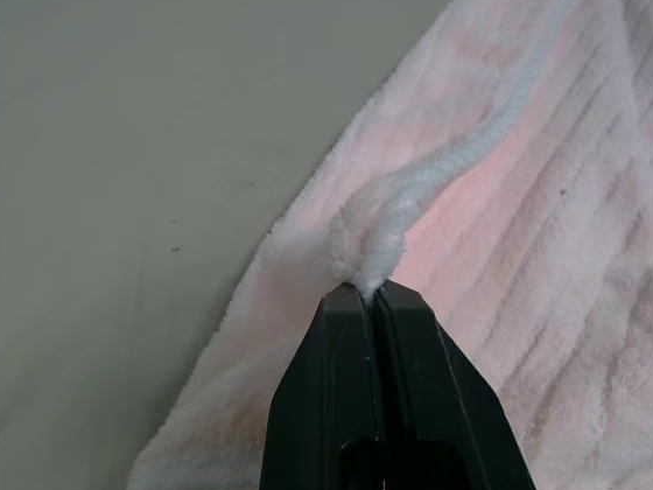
Query: How far away does the spot at pixel (646, 106) sit from the point where this was shot (mm)?
Result: 195
Query: Tell me if the spot at pixel (568, 466) is beyond 70 mm from the camera. Return a boolean.
Result: true
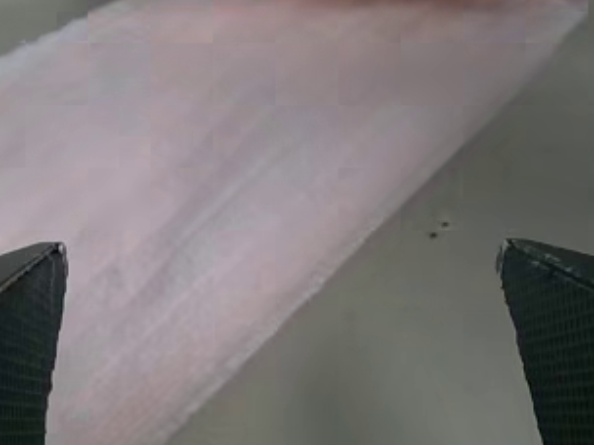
Query: How far away does the spot at pixel (253, 362) sit from the point where this was shot (mm)?
Result: 150
Query: Tell me if the spot at pixel (163, 65) is beyond 100 mm from the camera. Return a boolean.
Result: true
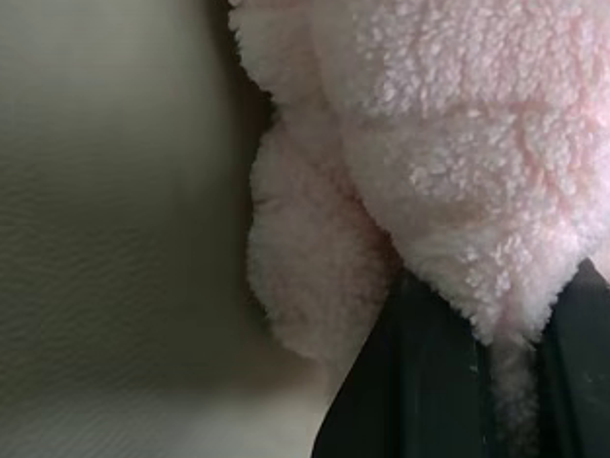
Query: How far away does the spot at pixel (262, 14) sit from the point where this was shot (mm)?
Result: 89
Query: Tell me if the spot at pixel (82, 139) is beyond 60 mm from the camera. Return a boolean.
Result: true
